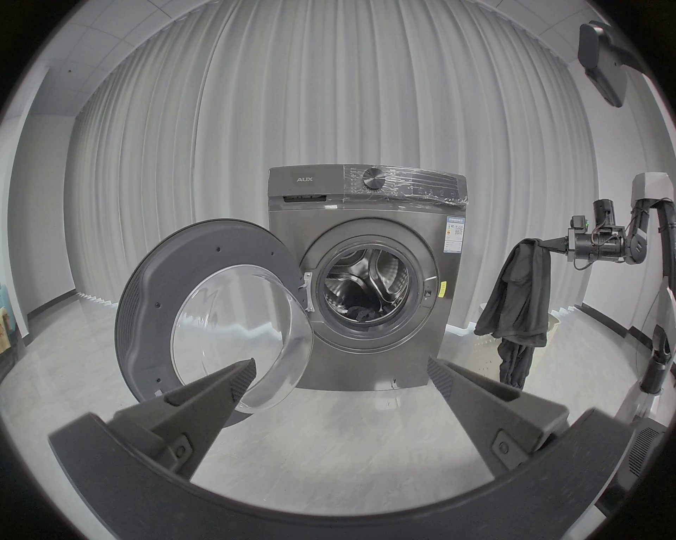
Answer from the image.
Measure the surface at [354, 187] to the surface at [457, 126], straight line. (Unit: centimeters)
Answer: 83.7 centimeters
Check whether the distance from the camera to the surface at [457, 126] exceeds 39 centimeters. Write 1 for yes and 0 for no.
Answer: 1
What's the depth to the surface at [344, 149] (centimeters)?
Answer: 83.1 centimeters
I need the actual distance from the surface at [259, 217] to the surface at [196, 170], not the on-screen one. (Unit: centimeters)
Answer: 51.2 centimeters
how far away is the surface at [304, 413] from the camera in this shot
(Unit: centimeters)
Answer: 58.6 centimeters
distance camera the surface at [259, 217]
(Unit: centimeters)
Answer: 87.2 centimeters
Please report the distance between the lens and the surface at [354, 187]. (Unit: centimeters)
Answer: 46.3 centimeters
